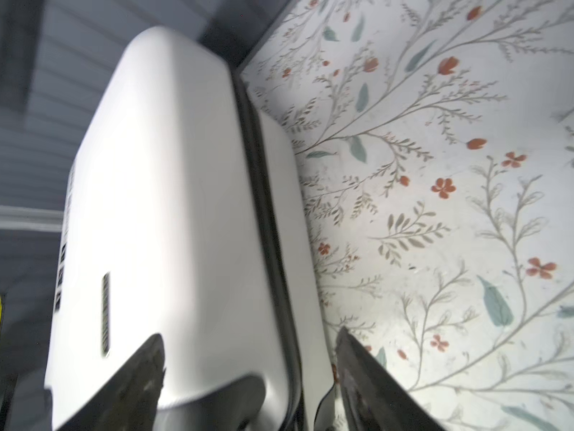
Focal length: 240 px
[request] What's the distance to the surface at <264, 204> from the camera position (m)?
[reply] about 0.223 m
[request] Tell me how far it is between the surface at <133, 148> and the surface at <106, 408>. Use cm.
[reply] about 17.8 cm
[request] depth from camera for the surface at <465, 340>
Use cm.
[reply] about 21.9 cm
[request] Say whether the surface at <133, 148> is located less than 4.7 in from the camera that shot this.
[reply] no
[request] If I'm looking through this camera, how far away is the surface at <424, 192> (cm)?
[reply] about 24.5 cm
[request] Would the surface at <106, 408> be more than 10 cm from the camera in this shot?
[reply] no
